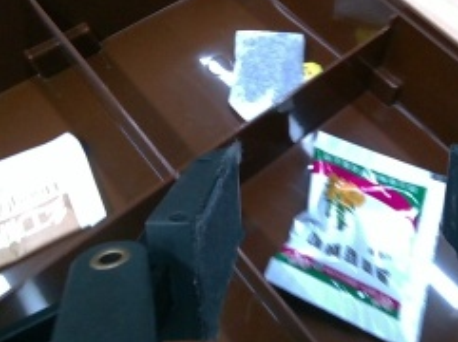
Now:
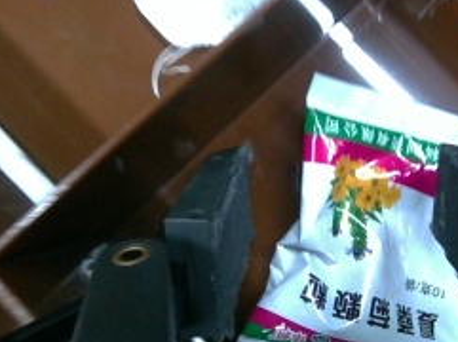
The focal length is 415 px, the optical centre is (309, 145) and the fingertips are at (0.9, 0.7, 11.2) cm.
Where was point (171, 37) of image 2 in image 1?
[244, 117]
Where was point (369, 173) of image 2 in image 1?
[347, 186]
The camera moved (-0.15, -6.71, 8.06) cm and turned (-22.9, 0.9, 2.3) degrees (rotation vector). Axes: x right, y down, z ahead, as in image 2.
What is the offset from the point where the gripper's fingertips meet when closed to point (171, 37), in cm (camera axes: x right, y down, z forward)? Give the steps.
Same point in image 1: (244, 117)
Lens distortion: small
Without the rotation = (244, 117) rotated by (22.9, -0.9, -2.3) degrees = (224, -61)
Parallax in y = -61 - 37 = -98 px
Pixels from centre = -61 - 145 = -206 px
Depth = (focal length * move down - pixels from centre * move ahead) / parallax = (415 * (-6.71) - (-206) * 8.06) / (-98) = (-2784.65 - (-1660.36)) / (-98) = -1124.29 / (-98) = 11.5 cm
Right of the camera = (x - centre x) * depth / focal length = (171 - 309) * 11.5 / 415 = -3.8 cm
Down from the camera = (y - centre y) * depth / focal length = (37 - 145) * 11.5 / 415 = -3.0 cm
From the fingertips = (right, down, depth) - fingertips = (-3.8, -3.0, 11.5) - (0.9, 0.7, 11.2) = (-4.7, -3.7, 0.3) cm
Between the fingers? no
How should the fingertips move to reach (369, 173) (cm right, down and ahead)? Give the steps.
Same point in image 1: (347, 186)
Lens distortion: small
Without the rotation = (347, 186) rotated by (22.9, -0.9, -2.3) degrees = (340, 15)
Parallax in y = 15 - 173 = -158 px
Pixels from centre = 15 - 145 = -130 px
Depth = (focal length * move down - pixels from centre * move ahead) / parallax = (415 * (-6.71) - (-130) * 8.06) / (-158) = (-2784.65 - (-1047.8)) / (-158) = -1736.85 / (-158) = 11.0 cm
Right of the camera = (x - centre x) * depth / focal length = (369 - 309) * 11.0 / 415 = 1.6 cm
Down from the camera = (y - centre y) * depth / focal length = (173 - 145) * 11.0 / 415 = 0.7 cm
From the fingertips = (right, down, depth) - fingertips = (1.6, 0.7, 11.0) - (0.9, 0.7, 11.2) = (0.7, 0.0, -0.2) cm
Between the fingers? yes
